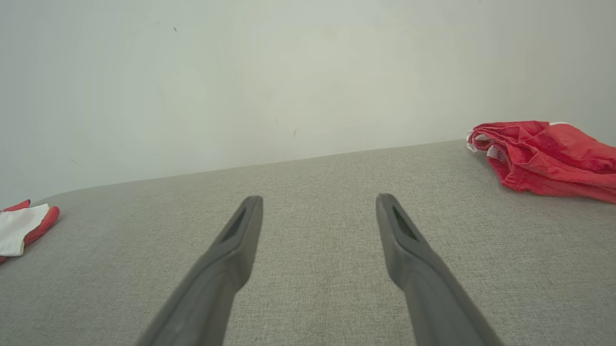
- farther-by the spot at pixel [82, 239] vs the spot at pixel [479, 272]: 16.1 cm
- more remote of the spot at pixel [143, 306] and the spot at pixel [249, 47]: the spot at pixel [249, 47]
- the spot at pixel [143, 306] / the spot at pixel [528, 232] distance: 34.9 cm
